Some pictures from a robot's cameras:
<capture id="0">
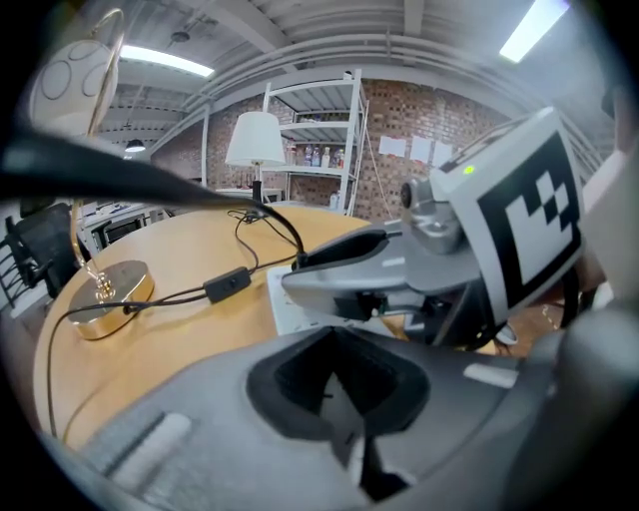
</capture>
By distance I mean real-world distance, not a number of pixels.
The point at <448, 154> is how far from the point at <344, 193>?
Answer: 1.30 m
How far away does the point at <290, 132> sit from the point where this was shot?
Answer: 1.23 m
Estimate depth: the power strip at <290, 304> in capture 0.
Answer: 0.14 m
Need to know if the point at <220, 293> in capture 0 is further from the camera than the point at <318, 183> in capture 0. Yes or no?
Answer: No
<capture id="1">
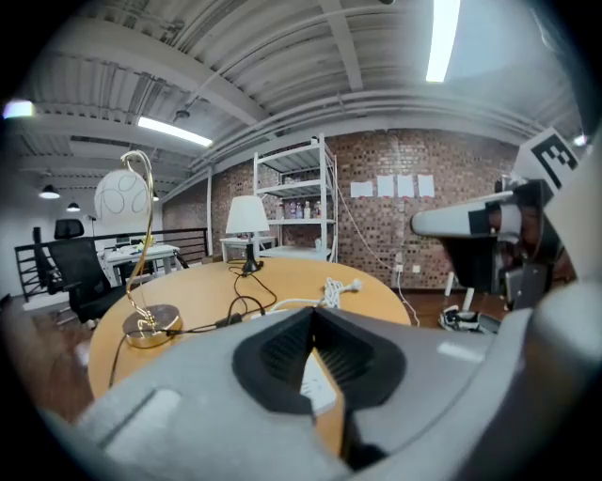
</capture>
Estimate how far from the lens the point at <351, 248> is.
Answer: 1.82 m
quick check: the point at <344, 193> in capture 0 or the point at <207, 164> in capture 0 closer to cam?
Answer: The point at <344, 193> in capture 0
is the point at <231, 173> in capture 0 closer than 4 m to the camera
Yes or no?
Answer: Yes
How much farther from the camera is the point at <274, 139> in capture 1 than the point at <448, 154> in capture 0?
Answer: 0.95 m
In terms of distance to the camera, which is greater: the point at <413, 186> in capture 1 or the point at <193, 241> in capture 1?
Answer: The point at <193, 241> in capture 1
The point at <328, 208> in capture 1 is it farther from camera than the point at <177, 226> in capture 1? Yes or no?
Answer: No
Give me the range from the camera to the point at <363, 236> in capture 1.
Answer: 1.74 m
